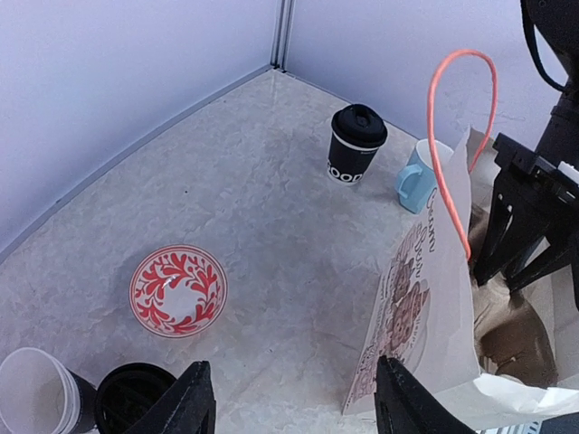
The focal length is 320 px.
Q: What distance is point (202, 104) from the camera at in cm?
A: 64.3 cm
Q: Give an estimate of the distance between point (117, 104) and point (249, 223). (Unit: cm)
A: 31.7 cm
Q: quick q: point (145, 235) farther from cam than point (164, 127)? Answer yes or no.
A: no
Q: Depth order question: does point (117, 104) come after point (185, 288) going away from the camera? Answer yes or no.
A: yes
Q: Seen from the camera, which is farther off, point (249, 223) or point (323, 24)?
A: point (323, 24)
